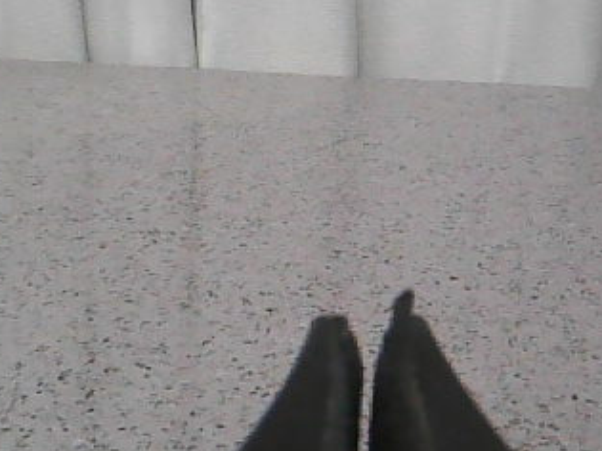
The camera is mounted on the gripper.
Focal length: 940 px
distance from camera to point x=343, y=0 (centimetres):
59.8
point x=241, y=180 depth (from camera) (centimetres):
45.1
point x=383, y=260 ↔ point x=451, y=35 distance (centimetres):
28.3
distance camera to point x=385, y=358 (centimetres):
10.2
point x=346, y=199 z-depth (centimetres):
42.9
